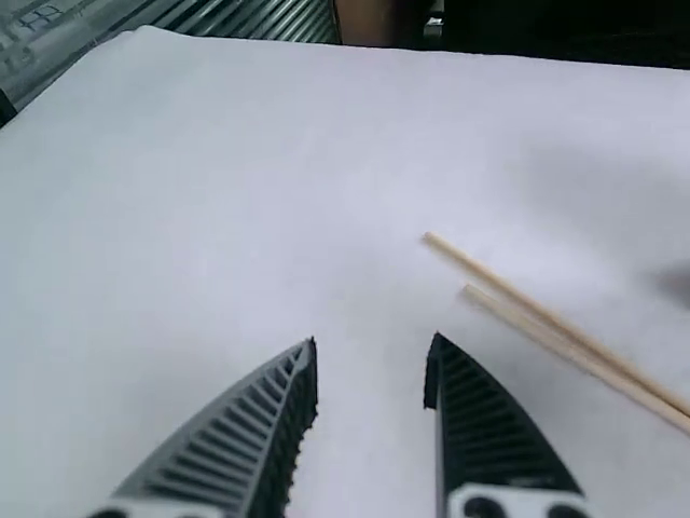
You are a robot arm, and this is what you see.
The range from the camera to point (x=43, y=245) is 33.6 cm.
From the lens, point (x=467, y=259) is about 28.5 cm away.
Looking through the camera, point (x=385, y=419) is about 23.0 cm away.
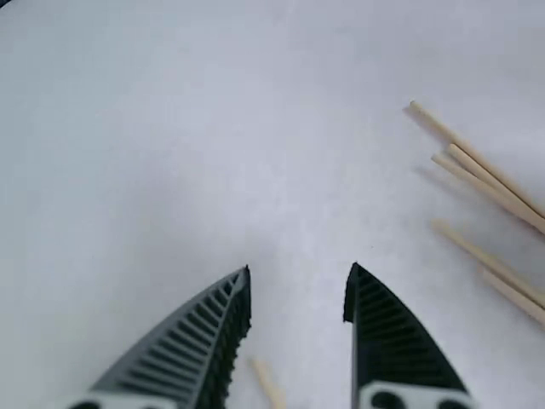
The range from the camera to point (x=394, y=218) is 21.1 cm.
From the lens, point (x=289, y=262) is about 20.8 cm away.
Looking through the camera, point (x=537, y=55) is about 25.0 cm away.
